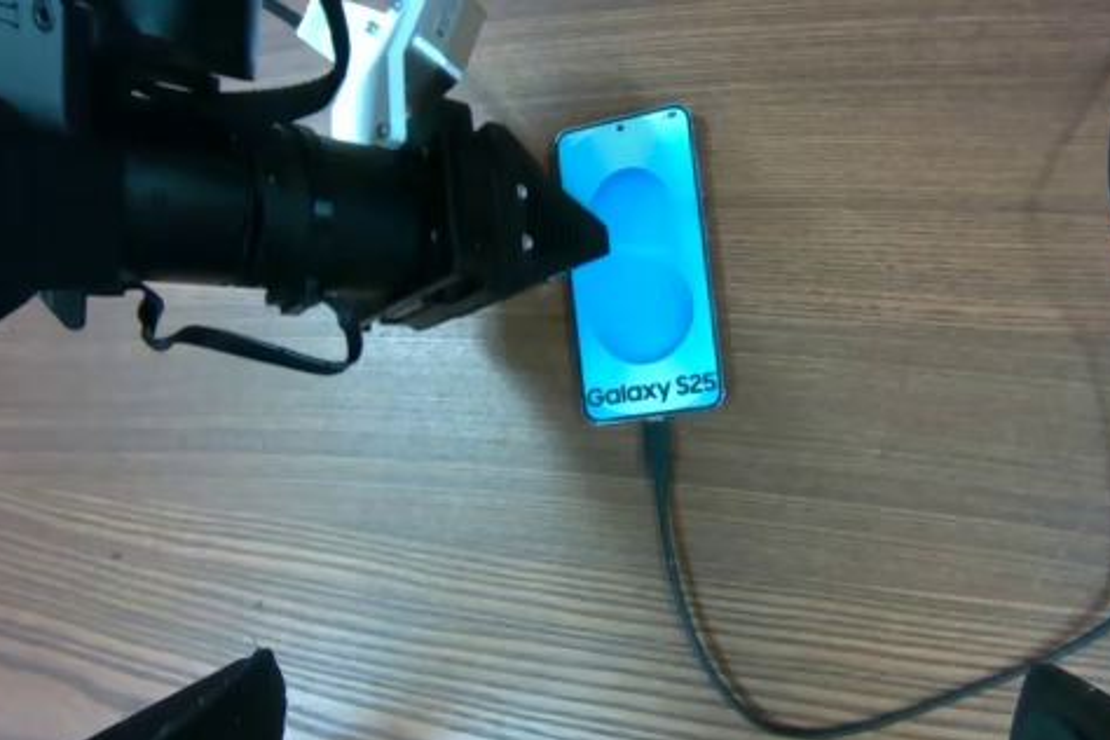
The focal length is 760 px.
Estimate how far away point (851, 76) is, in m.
0.352
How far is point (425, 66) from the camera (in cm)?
29.6
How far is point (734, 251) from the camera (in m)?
0.362
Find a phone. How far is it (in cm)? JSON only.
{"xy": [626, 155], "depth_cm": 36.7}
